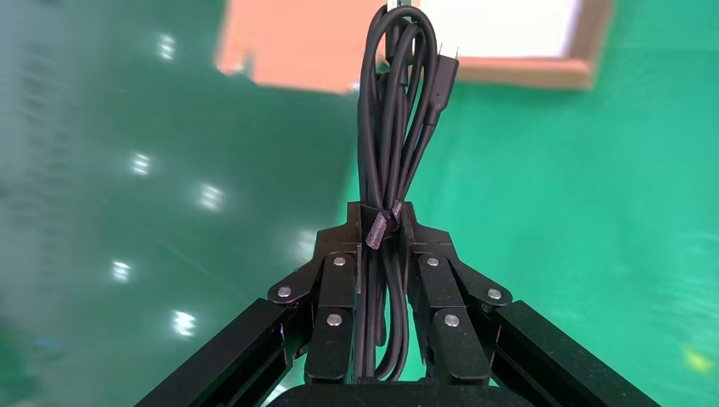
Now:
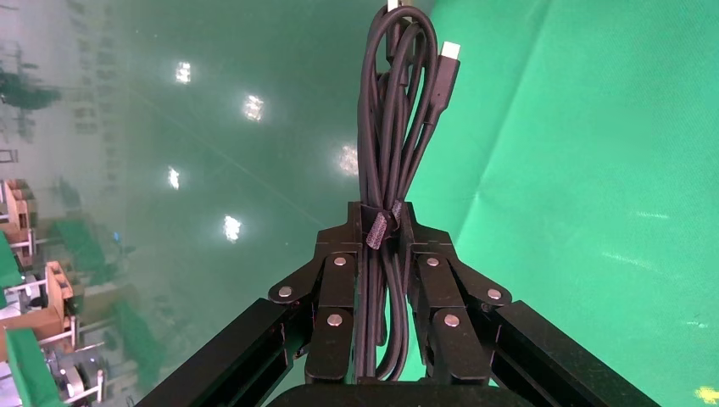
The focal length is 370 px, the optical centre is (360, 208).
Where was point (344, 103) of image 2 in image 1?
[293, 201]
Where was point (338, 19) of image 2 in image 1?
[286, 125]
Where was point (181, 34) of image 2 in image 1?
[139, 134]
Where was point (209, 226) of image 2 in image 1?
[158, 324]
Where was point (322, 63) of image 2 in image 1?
[272, 164]
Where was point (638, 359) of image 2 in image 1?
out of view
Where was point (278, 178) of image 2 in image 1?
[231, 273]
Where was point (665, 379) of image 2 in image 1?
out of view
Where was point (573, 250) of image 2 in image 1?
hidden
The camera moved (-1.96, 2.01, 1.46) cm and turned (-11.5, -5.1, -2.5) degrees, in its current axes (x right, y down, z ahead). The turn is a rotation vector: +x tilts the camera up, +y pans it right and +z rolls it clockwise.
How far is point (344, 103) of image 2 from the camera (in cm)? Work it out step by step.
Same point in image 1: (293, 201)
Lens distortion: small
Without the rotation = (293, 201) rotated by (11.5, 5.1, 2.5) degrees = (327, 124)
Disparity in y = 124 - 103 = 21 px
Pixels from centre = 124 - 208 = -84 px
Depth = (focal length * move down - pixels from centre * move ahead) / disparity = (370 * 2.01 - (-84) * 1.46) / 21 = (743.7 - (-122.64)) / 21 = 866.34 / 21 = 41.3 cm
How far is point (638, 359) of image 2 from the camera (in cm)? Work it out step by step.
Same point in image 1: out of view, so can't triangulate
Depth ~ 31.0 cm
